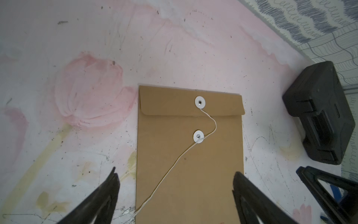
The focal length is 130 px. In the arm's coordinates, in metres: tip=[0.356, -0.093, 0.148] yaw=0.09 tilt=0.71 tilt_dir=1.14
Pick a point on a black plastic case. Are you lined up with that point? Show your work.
Black plastic case: pixel (320, 112)
Where the gripper would land, going straight down: (146, 150)
Gap right in the picture: about 0.426 m
Gap up in the picture: about 0.067 m
Picture right, in the arm's axes = (cos(yaw), sin(yaw)) = (cos(0.09), sin(0.09)) = (0.996, 0.090)
Picture up, in the arm's axes = (-sin(yaw), cos(yaw)) = (-0.090, 0.996)
Move = gap right * picture right + gap up * picture up = 0.426 * (0.996, 0.090) + 0.067 * (-0.090, 0.996) = (0.418, 0.105) m
New position = tip + move = (0.356, -0.093) + (0.418, 0.105) = (0.774, 0.012) m
Length of the move = sqrt(0.418^2 + 0.105^2) = 0.431 m
Lined up (within 0.02 m)? 0.431 >= 0.02, so no
